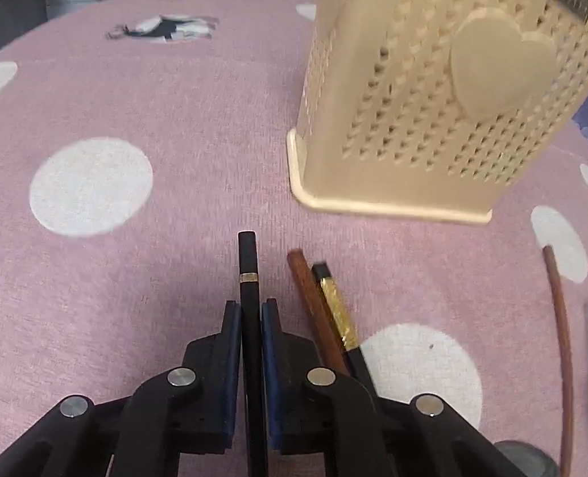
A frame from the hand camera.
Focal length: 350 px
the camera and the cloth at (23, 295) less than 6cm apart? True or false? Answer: false
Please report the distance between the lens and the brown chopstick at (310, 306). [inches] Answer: about 5.6in
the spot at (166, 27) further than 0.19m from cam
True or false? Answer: true
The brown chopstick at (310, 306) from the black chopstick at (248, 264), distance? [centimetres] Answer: about 3.1cm
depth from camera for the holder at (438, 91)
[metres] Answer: about 0.121m
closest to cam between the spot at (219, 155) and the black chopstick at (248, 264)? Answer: the black chopstick at (248, 264)
